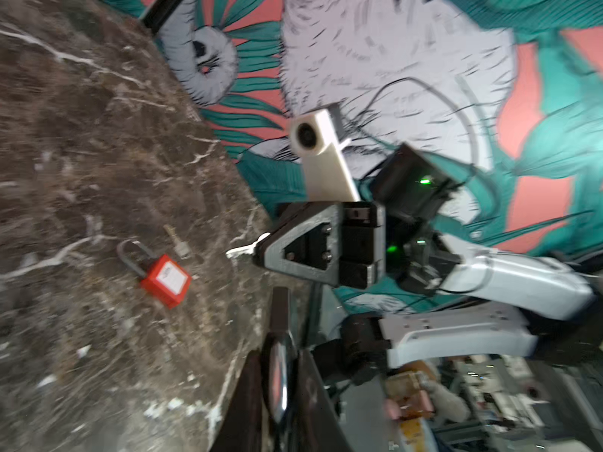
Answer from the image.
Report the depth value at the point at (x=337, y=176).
~22.9 centimeters.
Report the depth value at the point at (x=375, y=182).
~28.6 centimeters.
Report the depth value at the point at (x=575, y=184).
~61.0 centimeters.
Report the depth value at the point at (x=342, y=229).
~22.0 centimeters.
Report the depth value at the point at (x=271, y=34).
~57.7 centimeters.
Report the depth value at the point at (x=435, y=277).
~29.8 centimeters.
